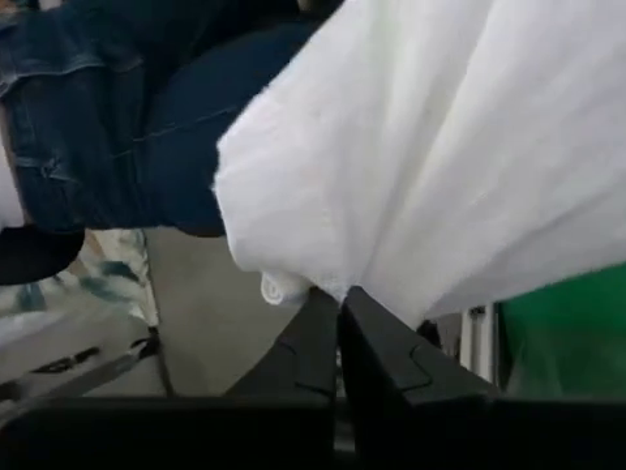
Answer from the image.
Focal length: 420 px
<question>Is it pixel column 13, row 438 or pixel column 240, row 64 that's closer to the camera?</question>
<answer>pixel column 13, row 438</answer>
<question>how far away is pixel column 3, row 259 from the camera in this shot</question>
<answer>around 0.53m</answer>
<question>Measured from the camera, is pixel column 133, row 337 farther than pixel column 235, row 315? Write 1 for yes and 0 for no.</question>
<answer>1</answer>
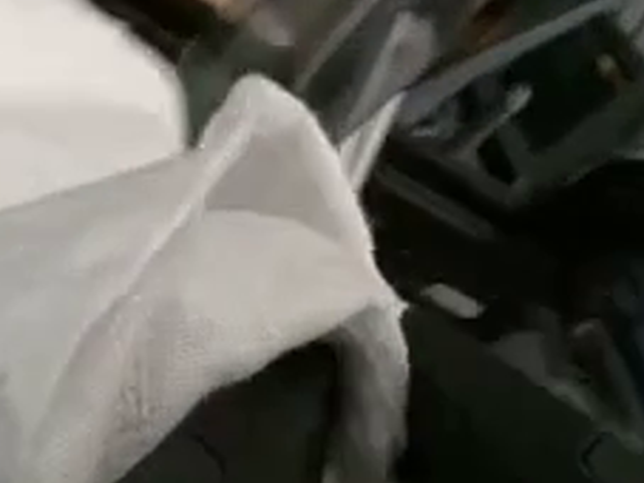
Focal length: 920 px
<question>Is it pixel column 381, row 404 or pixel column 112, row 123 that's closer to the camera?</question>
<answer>pixel column 381, row 404</answer>
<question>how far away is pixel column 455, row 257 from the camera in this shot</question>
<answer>around 0.57m</answer>
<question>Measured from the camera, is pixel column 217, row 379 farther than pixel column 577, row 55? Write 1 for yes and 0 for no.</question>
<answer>0</answer>
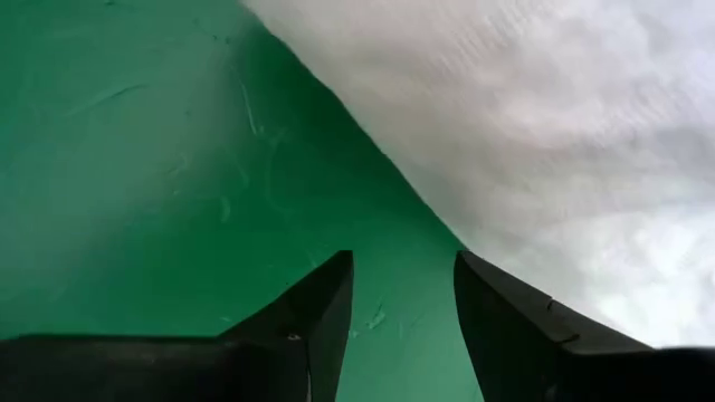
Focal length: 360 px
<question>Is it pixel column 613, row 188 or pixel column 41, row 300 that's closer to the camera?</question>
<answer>pixel column 613, row 188</answer>
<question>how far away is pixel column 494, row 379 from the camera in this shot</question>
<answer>around 0.08m</answer>
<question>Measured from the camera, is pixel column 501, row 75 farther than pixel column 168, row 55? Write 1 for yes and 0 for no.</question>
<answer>0</answer>
